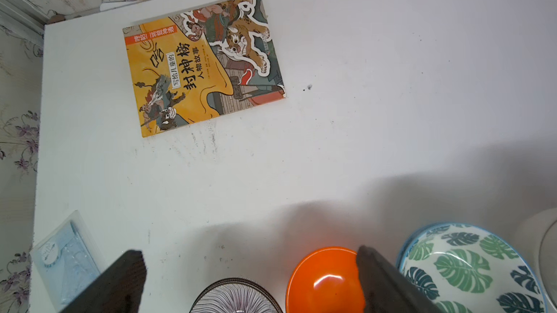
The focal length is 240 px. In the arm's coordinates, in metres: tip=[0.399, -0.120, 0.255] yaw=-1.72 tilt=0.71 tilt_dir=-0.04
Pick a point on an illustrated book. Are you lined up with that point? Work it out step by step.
Illustrated book: at (204, 65)
Going straight down, the gripper lands at: (268, 206)
Gap right in the picture: about -0.095 m
Gap up in the picture: about 0.198 m
Picture right, in the arm's axes = (cos(yaw), sin(yaw)) = (cos(-1.72), sin(-1.72)) = (-0.149, -0.989)
Picture up, in the arm's axes = (-sin(yaw), cos(yaw)) = (0.989, -0.149)
Move = gap right * picture right + gap up * picture up = -0.095 * (-0.149, -0.989) + 0.198 * (0.989, -0.149) = (0.210, 0.064) m
Goal = tip + move = (0.399, -0.120) + (0.210, 0.064) = (0.609, -0.056) m
Length of the move = sqrt(0.210^2 + 0.064^2) = 0.220 m
Lined up (within 0.02 m)? 0.220 >= 0.02, so no
